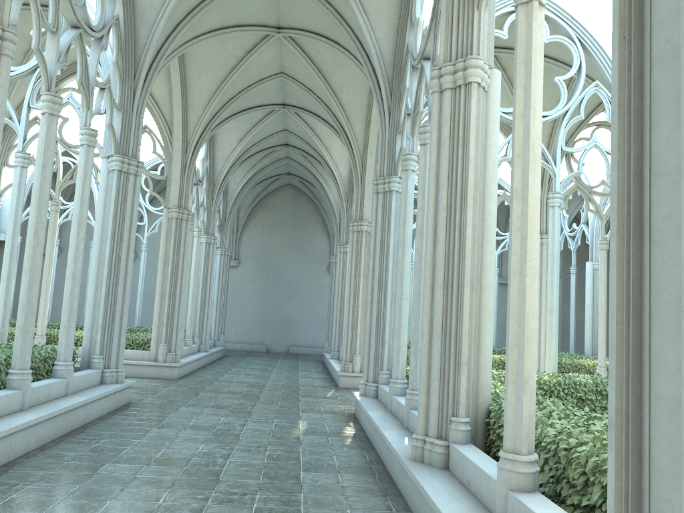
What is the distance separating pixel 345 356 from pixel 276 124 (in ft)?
27.2

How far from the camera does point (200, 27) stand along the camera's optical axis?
11.1 metres

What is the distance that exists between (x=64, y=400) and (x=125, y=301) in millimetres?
2476

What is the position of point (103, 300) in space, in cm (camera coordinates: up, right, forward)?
(-71, -381, 948)

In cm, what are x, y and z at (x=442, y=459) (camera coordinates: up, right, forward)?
(-175, 87, 511)

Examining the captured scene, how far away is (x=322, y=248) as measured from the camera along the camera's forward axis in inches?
1083

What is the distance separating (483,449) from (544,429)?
1.13 meters

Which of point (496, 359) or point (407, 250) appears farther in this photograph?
point (496, 359)

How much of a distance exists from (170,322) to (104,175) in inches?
203

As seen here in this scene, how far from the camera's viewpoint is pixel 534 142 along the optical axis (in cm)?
393

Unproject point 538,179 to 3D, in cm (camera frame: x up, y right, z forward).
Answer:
(52, 131, 397)

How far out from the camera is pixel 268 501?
508 cm

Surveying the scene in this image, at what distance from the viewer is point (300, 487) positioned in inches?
218

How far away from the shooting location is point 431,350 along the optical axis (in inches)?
213

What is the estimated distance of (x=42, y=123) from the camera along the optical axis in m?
7.08

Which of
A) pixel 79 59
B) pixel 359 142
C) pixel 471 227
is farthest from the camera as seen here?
pixel 359 142

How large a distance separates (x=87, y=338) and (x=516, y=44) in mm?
8158

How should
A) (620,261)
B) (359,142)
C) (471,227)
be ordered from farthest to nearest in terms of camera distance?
1. (359,142)
2. (471,227)
3. (620,261)

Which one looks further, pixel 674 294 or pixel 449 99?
pixel 449 99

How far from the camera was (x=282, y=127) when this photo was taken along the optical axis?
63.9 ft

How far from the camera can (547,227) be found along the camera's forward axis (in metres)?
15.1

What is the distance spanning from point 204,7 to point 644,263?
10081 mm

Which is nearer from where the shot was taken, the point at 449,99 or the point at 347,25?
the point at 449,99
